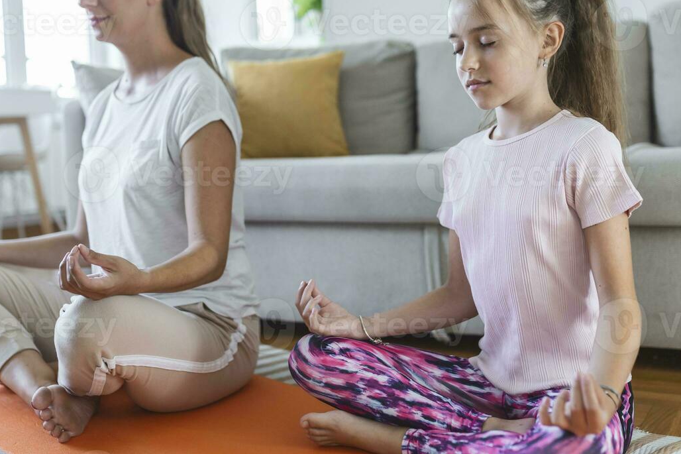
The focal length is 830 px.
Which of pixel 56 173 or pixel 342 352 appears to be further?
pixel 56 173

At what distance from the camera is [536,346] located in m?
1.19

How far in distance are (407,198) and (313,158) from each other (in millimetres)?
544

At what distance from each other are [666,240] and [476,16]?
0.85 metres

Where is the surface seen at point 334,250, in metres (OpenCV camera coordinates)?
(-0.01, 0.06, 2.15)

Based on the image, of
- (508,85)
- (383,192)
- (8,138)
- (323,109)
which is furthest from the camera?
(8,138)

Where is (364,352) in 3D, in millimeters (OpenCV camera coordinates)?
(36, 189, 1252)

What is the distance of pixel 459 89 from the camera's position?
2.55 meters

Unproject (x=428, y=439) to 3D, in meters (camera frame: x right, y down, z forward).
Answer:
(0.12, 0.29, 1.15)

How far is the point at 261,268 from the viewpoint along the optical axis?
2.27 metres

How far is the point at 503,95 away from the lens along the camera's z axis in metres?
1.16

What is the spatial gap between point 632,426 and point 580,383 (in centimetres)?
33

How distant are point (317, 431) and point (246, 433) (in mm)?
145

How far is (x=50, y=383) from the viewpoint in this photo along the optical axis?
1.43 metres

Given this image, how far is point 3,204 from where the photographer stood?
4.56m

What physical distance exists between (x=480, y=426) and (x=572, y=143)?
42 cm

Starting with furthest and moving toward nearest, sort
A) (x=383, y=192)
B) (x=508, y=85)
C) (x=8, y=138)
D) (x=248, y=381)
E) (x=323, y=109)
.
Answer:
(x=8, y=138), (x=323, y=109), (x=383, y=192), (x=248, y=381), (x=508, y=85)

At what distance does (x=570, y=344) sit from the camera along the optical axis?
1170 millimetres

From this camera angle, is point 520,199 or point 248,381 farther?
point 248,381

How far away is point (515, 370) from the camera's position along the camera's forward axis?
1.21 m

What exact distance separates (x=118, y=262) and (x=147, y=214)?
0.89 feet

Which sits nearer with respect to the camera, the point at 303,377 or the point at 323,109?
the point at 303,377

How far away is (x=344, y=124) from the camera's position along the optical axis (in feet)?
8.68
